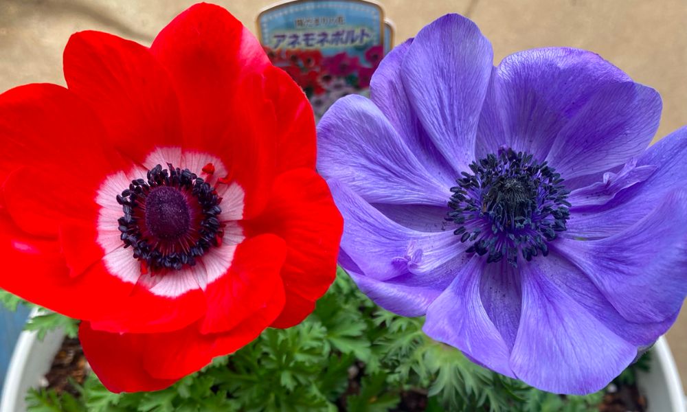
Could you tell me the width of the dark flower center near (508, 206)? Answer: Probably around 2.6 cm.
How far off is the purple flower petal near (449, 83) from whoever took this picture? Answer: Roughly 22.1 cm from the viewpoint.
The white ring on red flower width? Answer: Close to 3.1 cm.
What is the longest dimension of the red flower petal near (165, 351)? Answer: Roughly 3.8 cm at its longest.
